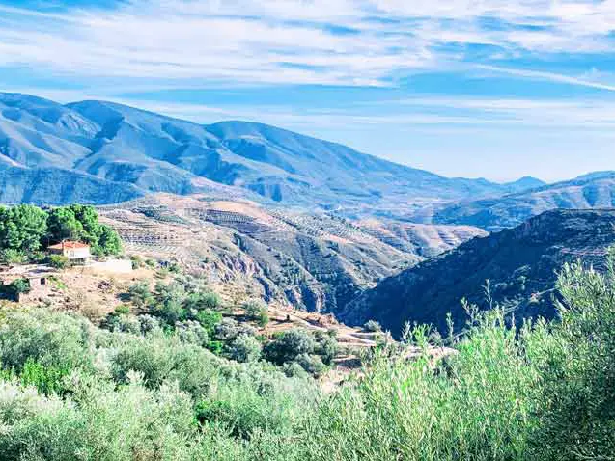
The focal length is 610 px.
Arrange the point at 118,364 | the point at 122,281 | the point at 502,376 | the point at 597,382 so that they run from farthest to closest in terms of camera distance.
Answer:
the point at 122,281 → the point at 118,364 → the point at 502,376 → the point at 597,382

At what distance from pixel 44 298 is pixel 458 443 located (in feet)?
125

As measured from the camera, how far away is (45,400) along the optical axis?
42.9 feet

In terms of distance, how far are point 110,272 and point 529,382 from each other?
46436 millimetres

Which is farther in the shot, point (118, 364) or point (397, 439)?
point (118, 364)

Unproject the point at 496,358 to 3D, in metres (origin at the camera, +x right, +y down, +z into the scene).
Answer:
(2.71, 1.84, 9.02)

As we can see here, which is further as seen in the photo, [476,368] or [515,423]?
[476,368]

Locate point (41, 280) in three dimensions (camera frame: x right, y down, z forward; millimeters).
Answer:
(-18706, 3507, 42265)

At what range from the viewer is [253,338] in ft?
132

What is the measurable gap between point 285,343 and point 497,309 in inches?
1266

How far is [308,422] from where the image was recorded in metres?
9.17

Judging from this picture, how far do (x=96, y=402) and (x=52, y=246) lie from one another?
45172mm

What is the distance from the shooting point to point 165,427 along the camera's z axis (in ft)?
39.0

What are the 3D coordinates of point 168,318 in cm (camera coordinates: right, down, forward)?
(-986, 626, 4300)

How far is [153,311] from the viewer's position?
43865 millimetres

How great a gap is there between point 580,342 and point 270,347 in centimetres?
3443

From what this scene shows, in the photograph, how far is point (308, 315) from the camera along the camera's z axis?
5879 cm

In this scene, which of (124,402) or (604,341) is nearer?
(604,341)

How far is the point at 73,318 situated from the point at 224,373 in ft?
36.8

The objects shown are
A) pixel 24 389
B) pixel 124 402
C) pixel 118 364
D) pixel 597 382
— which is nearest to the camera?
pixel 597 382

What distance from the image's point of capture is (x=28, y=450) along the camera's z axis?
1067 cm

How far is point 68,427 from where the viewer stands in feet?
34.9

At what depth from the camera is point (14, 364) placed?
20.0 m
